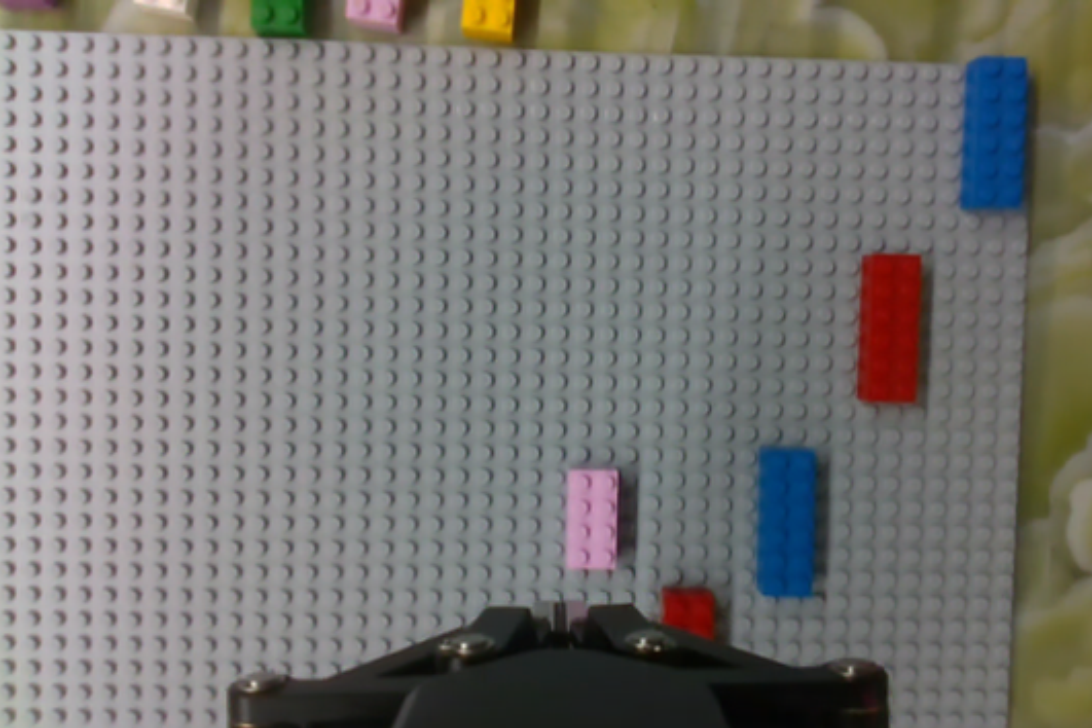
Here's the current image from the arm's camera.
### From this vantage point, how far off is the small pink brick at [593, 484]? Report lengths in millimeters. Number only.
294

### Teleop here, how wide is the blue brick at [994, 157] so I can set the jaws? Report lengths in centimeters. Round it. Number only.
2

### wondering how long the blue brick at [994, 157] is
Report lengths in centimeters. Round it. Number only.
5

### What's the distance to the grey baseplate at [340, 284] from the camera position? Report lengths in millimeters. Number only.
295

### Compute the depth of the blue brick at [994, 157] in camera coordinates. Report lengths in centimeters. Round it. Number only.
29

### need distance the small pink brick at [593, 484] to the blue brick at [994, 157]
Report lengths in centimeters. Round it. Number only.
16

